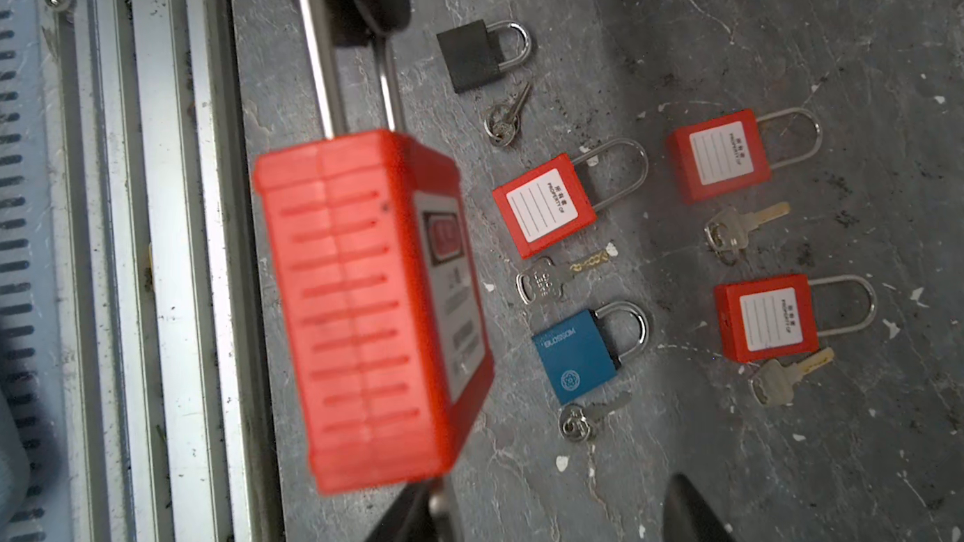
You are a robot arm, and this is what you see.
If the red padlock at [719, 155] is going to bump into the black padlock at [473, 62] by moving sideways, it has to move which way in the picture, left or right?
Left
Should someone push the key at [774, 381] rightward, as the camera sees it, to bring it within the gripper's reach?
No
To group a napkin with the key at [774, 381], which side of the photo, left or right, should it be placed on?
Right
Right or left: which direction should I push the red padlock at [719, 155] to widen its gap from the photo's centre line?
Right
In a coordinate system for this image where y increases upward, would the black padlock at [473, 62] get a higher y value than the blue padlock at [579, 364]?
Yes
